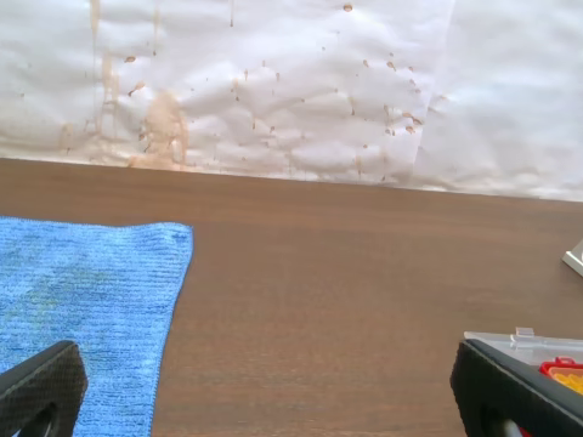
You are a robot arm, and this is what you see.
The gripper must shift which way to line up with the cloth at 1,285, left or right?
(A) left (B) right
(A)
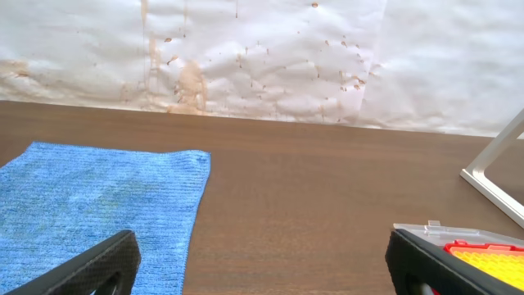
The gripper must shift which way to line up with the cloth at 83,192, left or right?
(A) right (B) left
(B)
